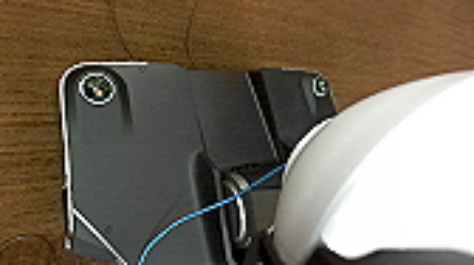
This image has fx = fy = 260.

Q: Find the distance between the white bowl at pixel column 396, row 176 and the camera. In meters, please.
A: 0.104 metres.
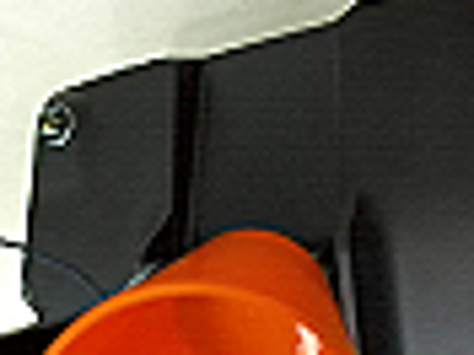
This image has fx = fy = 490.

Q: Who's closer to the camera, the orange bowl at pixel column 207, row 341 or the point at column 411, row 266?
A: The orange bowl at pixel column 207, row 341.
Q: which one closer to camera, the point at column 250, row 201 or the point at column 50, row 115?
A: The point at column 250, row 201.
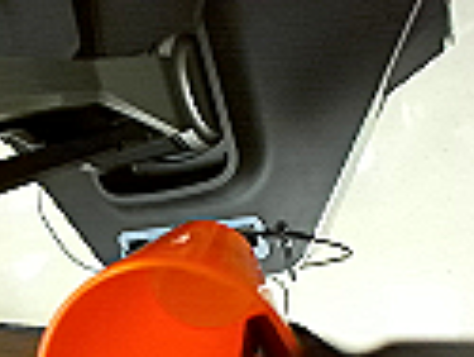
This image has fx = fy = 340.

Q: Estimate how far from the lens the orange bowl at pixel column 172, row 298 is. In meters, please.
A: 0.169 metres.
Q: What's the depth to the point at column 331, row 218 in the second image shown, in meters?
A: 0.450 metres.
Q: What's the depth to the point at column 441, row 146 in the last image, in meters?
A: 0.635 metres.
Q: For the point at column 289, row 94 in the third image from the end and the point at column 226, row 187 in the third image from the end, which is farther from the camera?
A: The point at column 289, row 94 in the third image from the end.
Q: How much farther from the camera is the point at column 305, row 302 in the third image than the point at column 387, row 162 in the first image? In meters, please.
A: 0.699 metres.
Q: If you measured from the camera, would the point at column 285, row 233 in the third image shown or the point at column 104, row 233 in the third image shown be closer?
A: The point at column 285, row 233 in the third image shown.
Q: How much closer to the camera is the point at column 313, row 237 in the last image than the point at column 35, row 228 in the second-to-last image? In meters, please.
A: 0.236 metres.
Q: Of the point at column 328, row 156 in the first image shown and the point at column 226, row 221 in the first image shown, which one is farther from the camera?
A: The point at column 226, row 221 in the first image shown.
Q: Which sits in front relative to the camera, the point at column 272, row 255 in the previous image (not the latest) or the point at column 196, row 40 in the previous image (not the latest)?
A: The point at column 272, row 255 in the previous image (not the latest).
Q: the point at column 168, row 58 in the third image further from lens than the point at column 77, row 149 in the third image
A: Yep.
